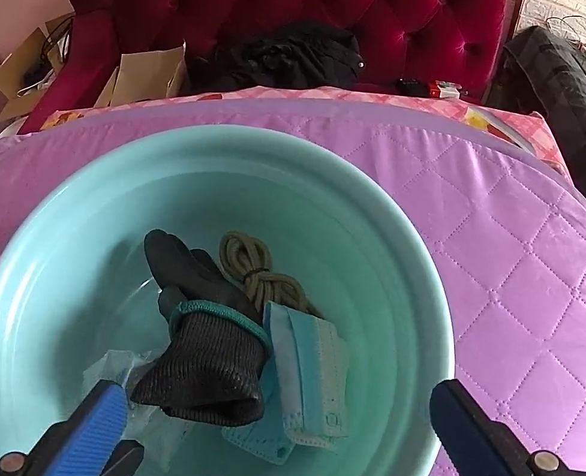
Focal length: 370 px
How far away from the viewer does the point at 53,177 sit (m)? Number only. 0.339
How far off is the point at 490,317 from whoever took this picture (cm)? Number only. 24.1
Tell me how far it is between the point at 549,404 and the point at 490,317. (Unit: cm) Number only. 8.3
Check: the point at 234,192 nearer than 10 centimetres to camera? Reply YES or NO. NO
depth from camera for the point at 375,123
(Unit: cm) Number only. 35.0
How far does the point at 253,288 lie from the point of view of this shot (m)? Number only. 0.240
